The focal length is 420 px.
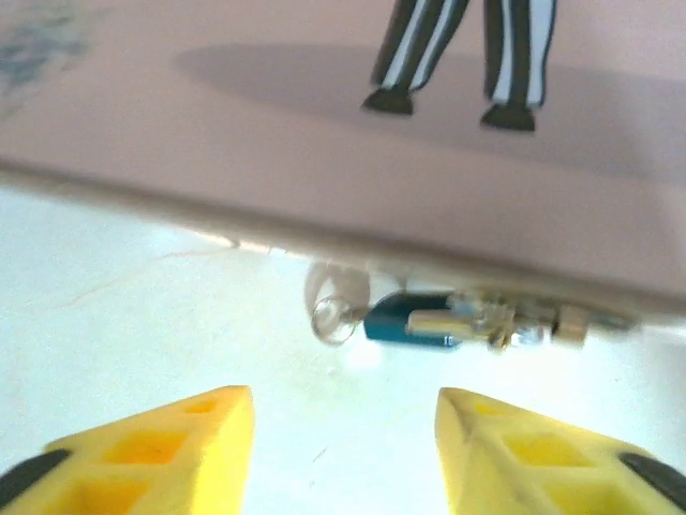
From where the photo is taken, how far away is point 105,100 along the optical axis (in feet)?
0.198

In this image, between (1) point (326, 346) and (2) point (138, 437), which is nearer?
(2) point (138, 437)

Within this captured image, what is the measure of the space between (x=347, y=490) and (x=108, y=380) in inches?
3.63

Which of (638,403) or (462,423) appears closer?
(462,423)

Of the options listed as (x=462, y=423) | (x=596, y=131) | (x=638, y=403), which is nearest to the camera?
(x=596, y=131)

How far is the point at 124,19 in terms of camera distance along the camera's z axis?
6.1 centimetres

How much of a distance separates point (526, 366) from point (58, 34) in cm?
13.8

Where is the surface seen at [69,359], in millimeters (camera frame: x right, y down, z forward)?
(-99, 37, 153)

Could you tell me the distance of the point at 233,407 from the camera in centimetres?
7.8

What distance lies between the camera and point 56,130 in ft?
0.202

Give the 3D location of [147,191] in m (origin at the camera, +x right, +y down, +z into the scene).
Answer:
(-0.028, -0.009, 0.060)

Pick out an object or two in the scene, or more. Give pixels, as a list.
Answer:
- padlock [402, 322]
- small silvery ring [334, 319]

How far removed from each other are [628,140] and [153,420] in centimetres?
8.3

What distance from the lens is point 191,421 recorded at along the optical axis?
0.072 meters

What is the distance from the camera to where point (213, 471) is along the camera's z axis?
67 millimetres

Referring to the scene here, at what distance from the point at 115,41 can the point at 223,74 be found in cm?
1.6

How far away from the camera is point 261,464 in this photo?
14.0 centimetres

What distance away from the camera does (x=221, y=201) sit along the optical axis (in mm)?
58
